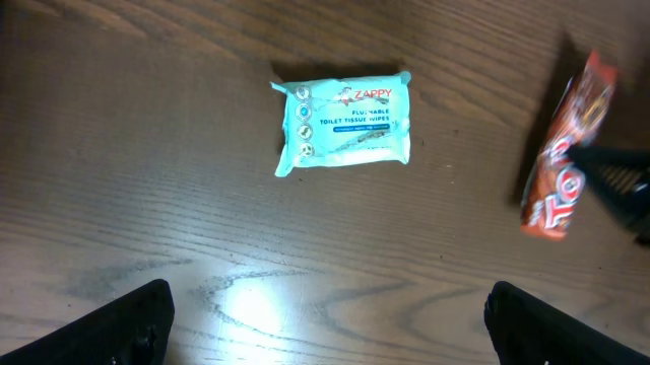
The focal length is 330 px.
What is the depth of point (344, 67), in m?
0.297
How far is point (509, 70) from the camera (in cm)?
33.3
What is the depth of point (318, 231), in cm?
31.9
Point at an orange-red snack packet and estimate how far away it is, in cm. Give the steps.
Pixel: (556, 180)
Endpoints: (536, 235), (601, 64)
Apparent size = sqrt((601 - 536)^2 + (235 - 64)^2) = 183 px
True size: about 19.1 cm
Depth = focal length * true size / apparent size = 330 * 19.1 / 183 = 34.4 cm
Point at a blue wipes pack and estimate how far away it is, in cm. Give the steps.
Pixel: (346, 125)
Endpoints: (283, 129), (409, 118)
Apparent size = sqrt((409 - 283)^2 + (129 - 118)^2) = 126 px
True size: about 10.9 cm
Depth = focal length * true size / apparent size = 330 * 10.9 / 126 = 28.5 cm
